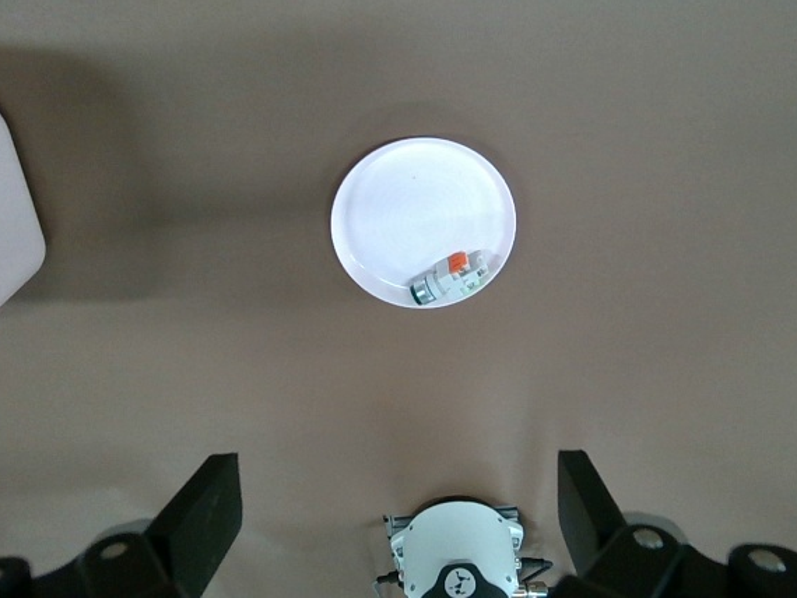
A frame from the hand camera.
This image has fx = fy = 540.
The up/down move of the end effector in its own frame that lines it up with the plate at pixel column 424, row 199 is 8 cm up.
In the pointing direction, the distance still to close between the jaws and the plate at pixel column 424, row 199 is 39 cm.
